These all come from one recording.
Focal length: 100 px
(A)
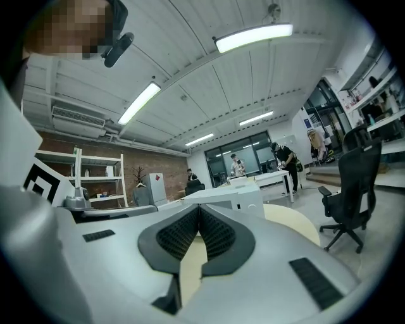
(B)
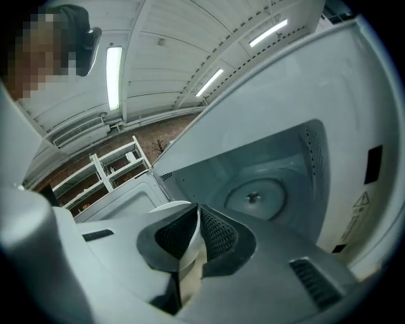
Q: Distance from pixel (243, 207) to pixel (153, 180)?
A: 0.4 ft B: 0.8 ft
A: B
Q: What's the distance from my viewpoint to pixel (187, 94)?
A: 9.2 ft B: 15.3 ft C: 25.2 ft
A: A
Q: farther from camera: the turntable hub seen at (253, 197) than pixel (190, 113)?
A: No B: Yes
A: A
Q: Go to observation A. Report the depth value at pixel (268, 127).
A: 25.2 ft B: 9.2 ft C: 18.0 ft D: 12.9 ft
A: D
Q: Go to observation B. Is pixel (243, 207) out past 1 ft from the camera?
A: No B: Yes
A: A
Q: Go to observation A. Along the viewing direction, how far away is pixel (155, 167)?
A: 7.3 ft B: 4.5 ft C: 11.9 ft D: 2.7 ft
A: C
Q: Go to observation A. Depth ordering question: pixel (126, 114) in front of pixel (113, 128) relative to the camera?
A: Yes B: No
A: A
